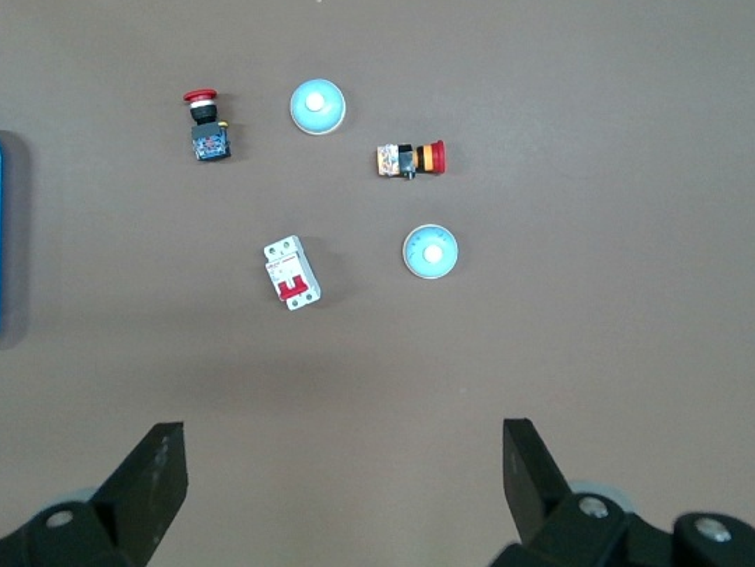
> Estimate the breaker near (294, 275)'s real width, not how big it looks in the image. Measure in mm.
47 mm
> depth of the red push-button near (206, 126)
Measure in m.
0.612 m
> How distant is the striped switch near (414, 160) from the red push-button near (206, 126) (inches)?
9.4 in
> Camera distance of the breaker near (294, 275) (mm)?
584 mm
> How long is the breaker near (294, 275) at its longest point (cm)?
7.8 cm
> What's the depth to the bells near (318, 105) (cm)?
60.6 cm
